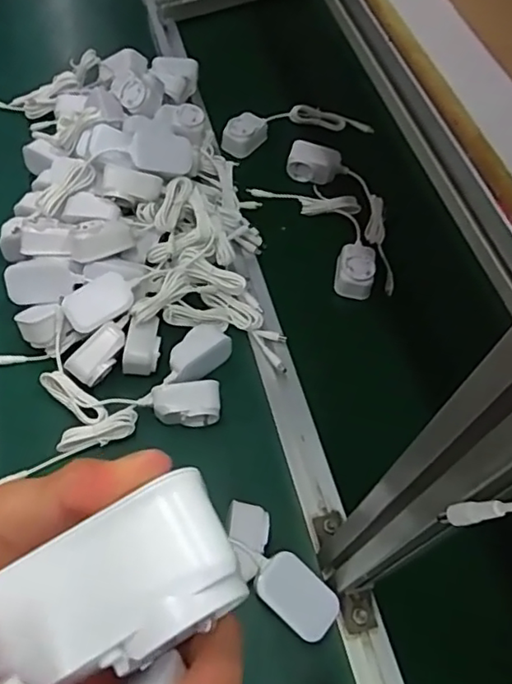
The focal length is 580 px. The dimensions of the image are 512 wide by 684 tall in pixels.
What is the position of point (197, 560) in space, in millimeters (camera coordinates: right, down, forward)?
(-15, 55, 148)

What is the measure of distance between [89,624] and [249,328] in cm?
53.0

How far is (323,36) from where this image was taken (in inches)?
40.17

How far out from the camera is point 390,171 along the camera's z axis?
33.78 inches

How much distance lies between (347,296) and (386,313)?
53mm

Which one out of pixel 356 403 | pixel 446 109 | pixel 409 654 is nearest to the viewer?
pixel 446 109

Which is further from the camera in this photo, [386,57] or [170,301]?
[170,301]

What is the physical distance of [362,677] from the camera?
514 millimetres

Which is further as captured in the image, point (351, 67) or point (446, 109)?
point (351, 67)

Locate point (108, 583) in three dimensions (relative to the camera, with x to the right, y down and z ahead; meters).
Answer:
(-0.037, 0.060, 0.145)

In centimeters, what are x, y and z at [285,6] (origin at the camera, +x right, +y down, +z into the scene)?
(5.1, -58.7, 101.4)

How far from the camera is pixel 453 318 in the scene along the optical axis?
2.262 ft

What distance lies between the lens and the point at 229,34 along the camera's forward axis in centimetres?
106.9

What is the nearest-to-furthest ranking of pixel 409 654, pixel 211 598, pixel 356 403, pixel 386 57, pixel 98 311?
pixel 211 598 < pixel 386 57 < pixel 409 654 < pixel 98 311 < pixel 356 403

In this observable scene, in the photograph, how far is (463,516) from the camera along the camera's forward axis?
276 millimetres

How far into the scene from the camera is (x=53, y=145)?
2.423 ft

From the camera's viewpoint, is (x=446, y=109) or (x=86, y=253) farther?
(x=86, y=253)

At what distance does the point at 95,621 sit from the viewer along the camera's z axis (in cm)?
14.2

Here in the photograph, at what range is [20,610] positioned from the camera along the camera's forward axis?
14.1cm

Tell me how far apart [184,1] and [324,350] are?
0.656 m

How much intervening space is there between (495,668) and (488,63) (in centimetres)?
46.0

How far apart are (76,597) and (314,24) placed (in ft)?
3.531
